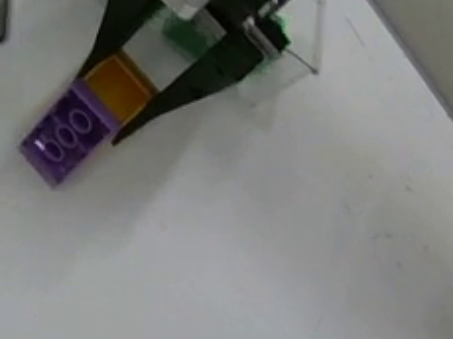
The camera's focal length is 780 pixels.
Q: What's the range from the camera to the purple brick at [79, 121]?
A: About 41.8 centimeters.
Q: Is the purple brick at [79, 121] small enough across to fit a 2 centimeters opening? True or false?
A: False.
